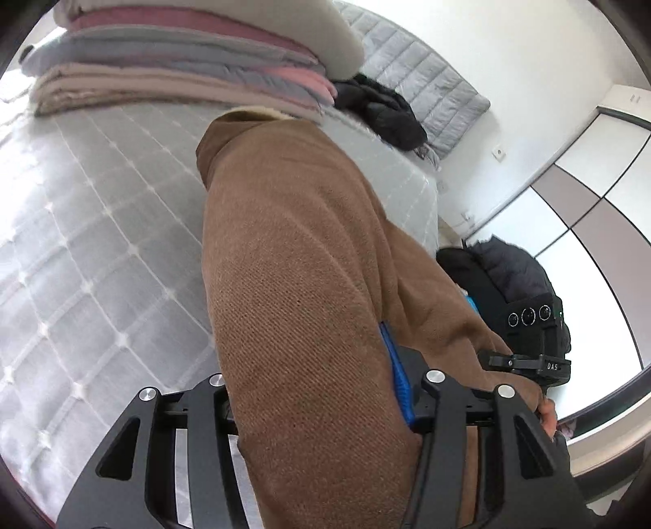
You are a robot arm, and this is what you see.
pixel of the black jacket	[382, 110]
distant one of the grey quilted headboard seen at [427, 85], the spot at pixel [440, 169]	The spot at pixel [440, 169]
